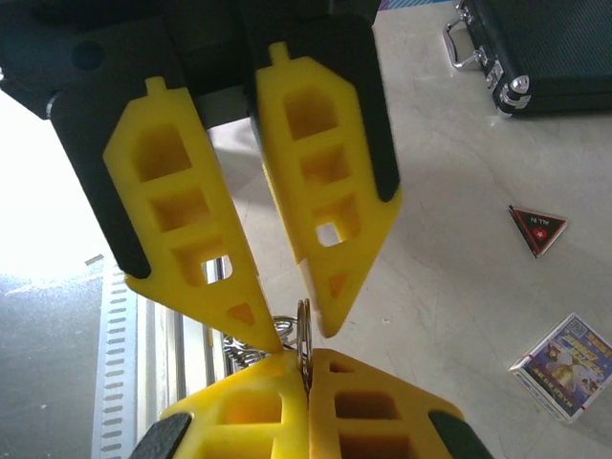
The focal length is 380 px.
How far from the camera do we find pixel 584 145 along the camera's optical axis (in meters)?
0.494

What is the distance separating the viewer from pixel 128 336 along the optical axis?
1.299 feet

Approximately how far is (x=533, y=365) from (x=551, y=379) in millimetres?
18

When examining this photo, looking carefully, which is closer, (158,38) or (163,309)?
(158,38)

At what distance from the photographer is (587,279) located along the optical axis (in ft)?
1.343

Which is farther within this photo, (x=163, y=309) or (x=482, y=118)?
(x=482, y=118)

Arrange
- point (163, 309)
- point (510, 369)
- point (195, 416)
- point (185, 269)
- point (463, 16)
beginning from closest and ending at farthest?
point (195, 416)
point (185, 269)
point (510, 369)
point (163, 309)
point (463, 16)

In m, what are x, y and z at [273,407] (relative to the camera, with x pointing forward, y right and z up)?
(0.072, -0.006, -0.034)

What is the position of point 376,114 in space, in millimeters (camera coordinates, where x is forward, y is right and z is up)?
(82, 16, 26)

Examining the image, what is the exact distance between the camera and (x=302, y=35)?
7.8cm

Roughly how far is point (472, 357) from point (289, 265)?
21.3 cm

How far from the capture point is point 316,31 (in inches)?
3.06

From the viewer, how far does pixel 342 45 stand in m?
0.079

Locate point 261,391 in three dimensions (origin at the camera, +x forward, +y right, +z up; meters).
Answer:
(0.072, -0.008, -0.031)

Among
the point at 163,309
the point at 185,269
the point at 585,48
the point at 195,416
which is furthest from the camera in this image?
the point at 585,48

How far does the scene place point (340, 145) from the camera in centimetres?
8.3

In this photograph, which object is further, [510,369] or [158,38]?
[510,369]

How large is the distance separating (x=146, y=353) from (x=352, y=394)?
370 mm

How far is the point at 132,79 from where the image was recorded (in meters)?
0.075

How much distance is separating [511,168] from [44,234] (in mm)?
590

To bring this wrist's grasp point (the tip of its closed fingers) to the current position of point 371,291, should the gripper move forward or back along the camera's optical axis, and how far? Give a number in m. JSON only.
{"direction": "forward", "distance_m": 0.319}

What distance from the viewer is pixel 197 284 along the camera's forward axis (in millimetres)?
85

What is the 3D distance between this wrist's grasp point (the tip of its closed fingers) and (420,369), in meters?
0.320

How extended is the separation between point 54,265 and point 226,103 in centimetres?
42.1

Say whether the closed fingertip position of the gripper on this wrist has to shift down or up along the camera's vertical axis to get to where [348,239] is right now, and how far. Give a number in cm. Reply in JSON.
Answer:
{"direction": "up", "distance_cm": 3.3}

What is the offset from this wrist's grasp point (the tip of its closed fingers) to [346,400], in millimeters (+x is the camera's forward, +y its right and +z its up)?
(-21, 7, 2)

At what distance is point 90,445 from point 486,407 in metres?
0.376
